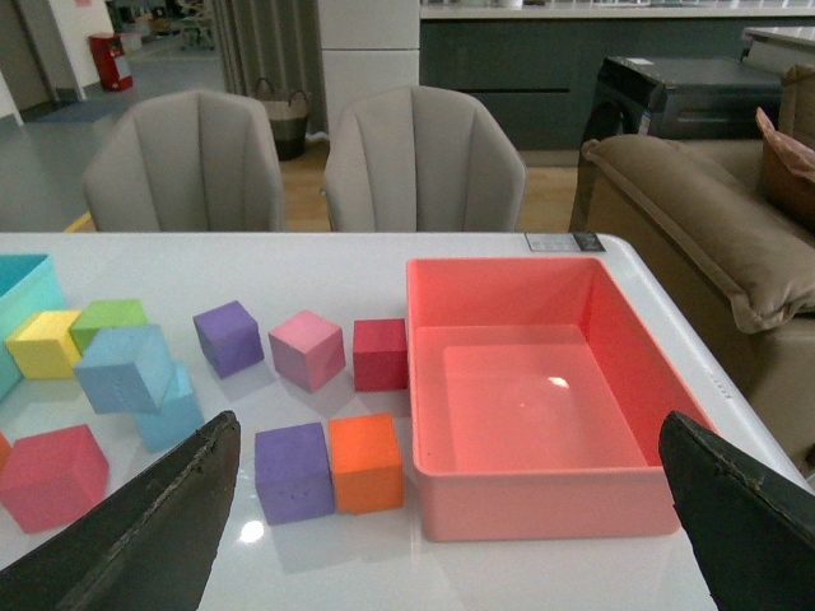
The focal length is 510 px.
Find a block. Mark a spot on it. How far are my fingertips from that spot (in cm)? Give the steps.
Where the fingertips would meet: pixel (447, 425), depth ≈ 10.0 cm
Block: pixel (293, 471), depth ≈ 41.6 cm
Ahead = object depth - fingertip depth = 41.6 - 10.0 = 31.6 cm
Right of the fingertips ≈ -10.2 cm
Down from the fingertips ≈ 10.9 cm
Total distance = √(ahead² + right² + down²) = √(31.6² + (-10.2)² + 10.9²) = 34.9 cm
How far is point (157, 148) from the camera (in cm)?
117.5
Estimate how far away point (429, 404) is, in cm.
56.4
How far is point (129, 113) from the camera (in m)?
1.151
